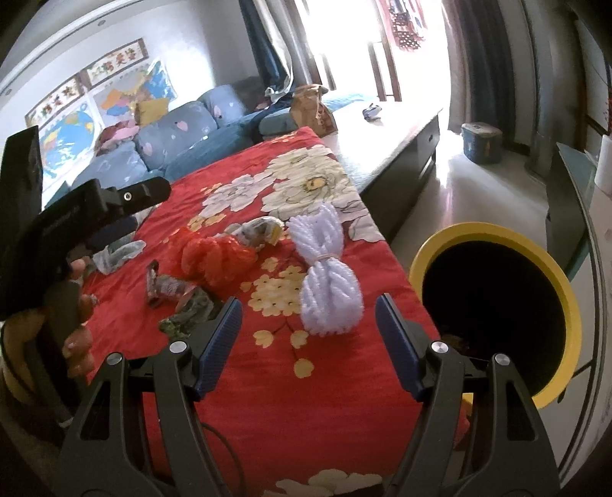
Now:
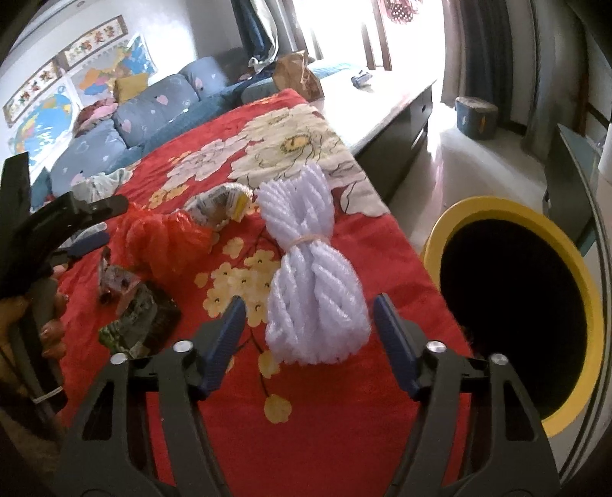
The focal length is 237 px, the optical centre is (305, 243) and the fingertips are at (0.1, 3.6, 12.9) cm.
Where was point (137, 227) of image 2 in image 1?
[193, 245]
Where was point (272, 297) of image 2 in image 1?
[304, 290]
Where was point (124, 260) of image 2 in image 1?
[177, 271]
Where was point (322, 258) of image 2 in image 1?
[335, 268]
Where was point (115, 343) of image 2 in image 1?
[176, 330]
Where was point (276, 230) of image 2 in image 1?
[304, 251]
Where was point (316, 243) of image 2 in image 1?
[331, 259]
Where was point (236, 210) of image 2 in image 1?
[272, 237]
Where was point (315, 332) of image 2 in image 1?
[331, 310]
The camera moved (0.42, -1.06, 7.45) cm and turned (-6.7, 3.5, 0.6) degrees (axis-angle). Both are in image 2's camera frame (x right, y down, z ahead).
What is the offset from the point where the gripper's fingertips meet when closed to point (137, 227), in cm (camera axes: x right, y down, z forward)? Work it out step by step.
In image 1: (193, 245)
Lens distortion: too large to triangulate
Depth by eye ≈ 17.5 cm
Right of the camera ≈ -15.3 cm
Down from the camera ≈ -1.5 cm
From the fingertips = (right, down, depth) - fingertips = (-15.3, -1.5, 17.5) - (0.1, 3.6, 12.9) = (-15.4, -5.1, 4.6) cm
Is that point where the fingertips would close? no
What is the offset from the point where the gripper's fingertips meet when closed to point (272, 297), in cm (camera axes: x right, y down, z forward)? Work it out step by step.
In image 1: (304, 290)
Lens distortion: small
Without the rotation = (304, 290) rotated by (6.7, -3.5, -0.6) degrees = (290, 262)
Shift in y = 262 - 297 = -35 px
Pixels from centre = 262 - 243 = 19 px
Depth = (focal length × move down - pixels from centre × move ahead) / shift = (237 × (-1.06) - 19 × 7.45) / (-35) = (-251.22 - 141.55) / (-35) = -392.77 / (-35) = 11.2 cm
Right of the camera = (x - centre x) × depth / focal length = (272 - 305) × 11.2 / 237 = -1.6 cm
Down from the camera = (y - centre y) × depth / focal length = (297 - 243) × 11.2 / 237 = 2.6 cm
From the fingertips = (right, down, depth) - fingertips = (-1.6, 2.6, 11.2) - (0.1, 3.6, 12.9) = (-1.7, -1.0, -1.7) cm
Is that point where the fingertips would close? maybe
